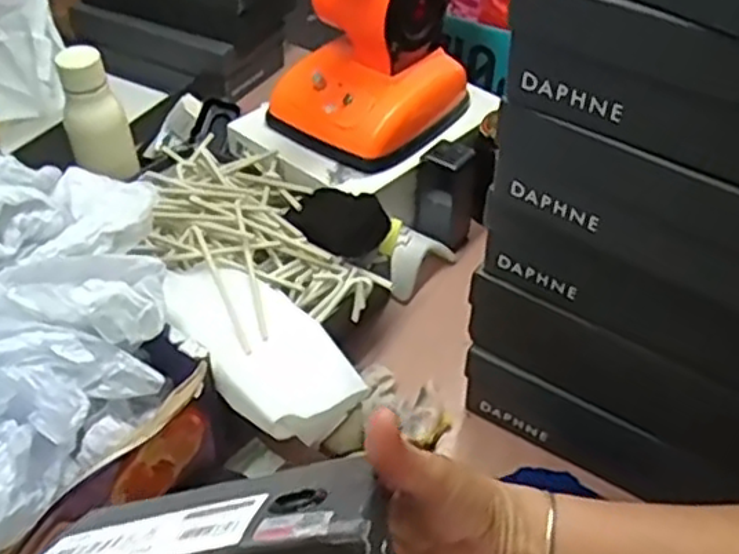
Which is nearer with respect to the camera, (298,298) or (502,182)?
(502,182)

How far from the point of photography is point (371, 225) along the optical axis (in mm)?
815

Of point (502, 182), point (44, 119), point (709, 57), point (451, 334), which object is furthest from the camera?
point (44, 119)

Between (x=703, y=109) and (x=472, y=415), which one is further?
(x=472, y=415)

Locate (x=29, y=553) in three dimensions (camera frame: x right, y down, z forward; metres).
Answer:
(-0.237, 0.193, 0.584)

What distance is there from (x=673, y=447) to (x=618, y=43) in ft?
1.23

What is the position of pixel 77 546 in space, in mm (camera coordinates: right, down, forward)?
(-127, 117, 364)

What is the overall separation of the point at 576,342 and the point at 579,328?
1.6 cm

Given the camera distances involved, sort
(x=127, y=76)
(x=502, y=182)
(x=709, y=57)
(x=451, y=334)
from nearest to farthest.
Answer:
(x=709, y=57)
(x=502, y=182)
(x=451, y=334)
(x=127, y=76)

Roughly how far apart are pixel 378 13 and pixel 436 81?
0.417 ft

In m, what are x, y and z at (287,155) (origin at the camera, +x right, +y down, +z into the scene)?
(-0.095, -0.142, 0.937)

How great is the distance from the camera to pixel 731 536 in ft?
1.26

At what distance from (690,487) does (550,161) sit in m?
0.33

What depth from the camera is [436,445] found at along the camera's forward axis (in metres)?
0.80

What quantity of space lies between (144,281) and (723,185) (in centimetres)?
45.3

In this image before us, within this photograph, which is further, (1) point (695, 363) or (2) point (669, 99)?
(1) point (695, 363)

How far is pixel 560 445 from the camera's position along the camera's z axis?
0.77 m

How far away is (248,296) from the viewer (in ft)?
2.60

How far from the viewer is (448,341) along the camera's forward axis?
91.4 centimetres

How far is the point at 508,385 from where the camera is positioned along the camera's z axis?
0.76 m

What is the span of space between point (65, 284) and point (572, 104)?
1.397 feet

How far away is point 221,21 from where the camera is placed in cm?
110.9

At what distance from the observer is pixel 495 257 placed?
686mm
